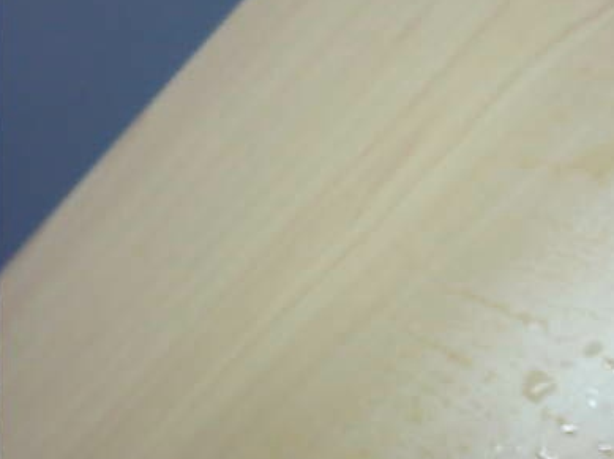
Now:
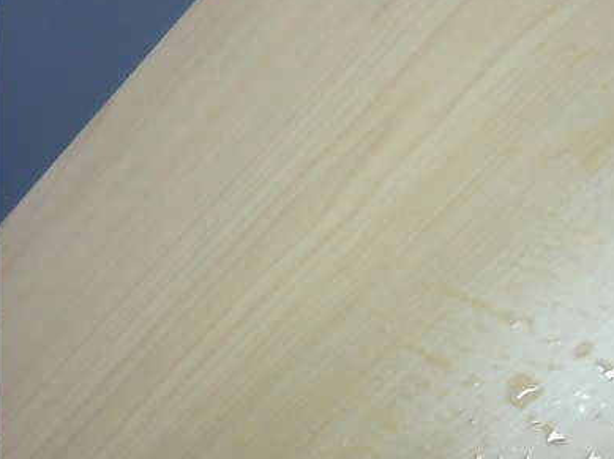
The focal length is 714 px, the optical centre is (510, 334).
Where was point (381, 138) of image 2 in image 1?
[405, 152]
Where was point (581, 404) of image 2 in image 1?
[591, 398]
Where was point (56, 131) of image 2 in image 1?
[92, 140]
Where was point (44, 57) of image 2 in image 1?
[83, 71]
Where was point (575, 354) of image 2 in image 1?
[586, 352]
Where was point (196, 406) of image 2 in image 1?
[233, 400]
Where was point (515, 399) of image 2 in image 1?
[531, 394]
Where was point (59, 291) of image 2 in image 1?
[98, 292]
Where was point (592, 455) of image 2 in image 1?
[602, 445]
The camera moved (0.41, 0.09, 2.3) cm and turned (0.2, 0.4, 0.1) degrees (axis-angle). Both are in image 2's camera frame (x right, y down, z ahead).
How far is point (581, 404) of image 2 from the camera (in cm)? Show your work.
Same point in image 1: (591, 398)
Lens distortion: small
Without the rotation = (591, 398) rotated by (-0.2, -0.4, -0.1) degrees = (586, 400)
Disparity in x = 586 - 581 = 5 px, too small to triangulate
Depth by eye: about 21.8 cm
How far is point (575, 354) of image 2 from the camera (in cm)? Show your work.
Same point in image 1: (586, 352)
Lens distortion: small
Without the rotation = (586, 352) rotated by (-0.2, -0.4, -0.1) degrees = (581, 354)
Disparity in x = 581 - 575 = 6 px, too small to triangulate
Depth by eye: about 22.4 cm
